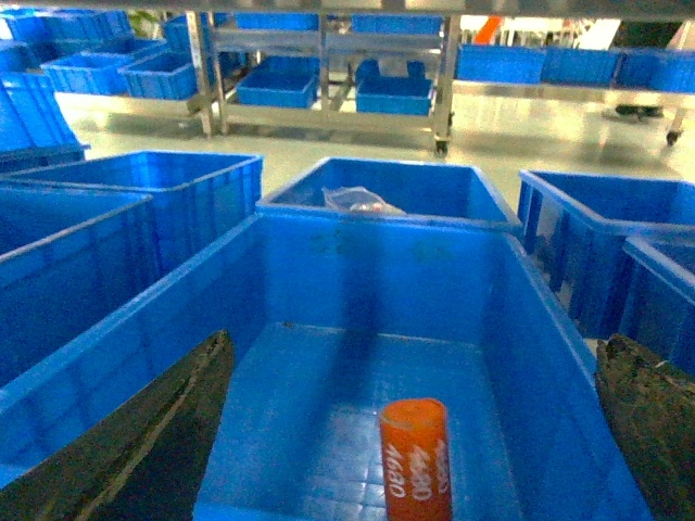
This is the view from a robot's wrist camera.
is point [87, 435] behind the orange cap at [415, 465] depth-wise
No.

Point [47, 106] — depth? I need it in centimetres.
99.1 centimetres.

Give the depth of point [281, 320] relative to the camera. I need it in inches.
23.5 inches.

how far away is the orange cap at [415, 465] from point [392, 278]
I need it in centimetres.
35.2 centimetres.

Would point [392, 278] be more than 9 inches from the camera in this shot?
Yes.

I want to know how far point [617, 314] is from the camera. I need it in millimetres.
559 millimetres.

